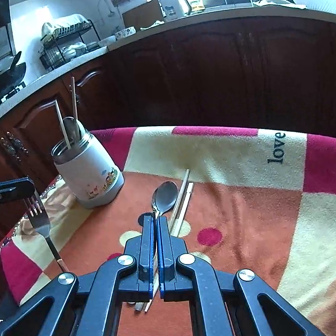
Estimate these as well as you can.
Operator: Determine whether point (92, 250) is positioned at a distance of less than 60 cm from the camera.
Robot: Yes
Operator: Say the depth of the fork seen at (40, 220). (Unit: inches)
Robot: Roughly 6.9 in.
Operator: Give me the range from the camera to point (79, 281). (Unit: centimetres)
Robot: 6.4 cm.
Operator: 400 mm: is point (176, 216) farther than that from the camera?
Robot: No
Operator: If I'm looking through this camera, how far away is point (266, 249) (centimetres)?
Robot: That's 20.2 cm.
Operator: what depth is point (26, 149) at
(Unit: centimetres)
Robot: Roughly 70.7 cm.
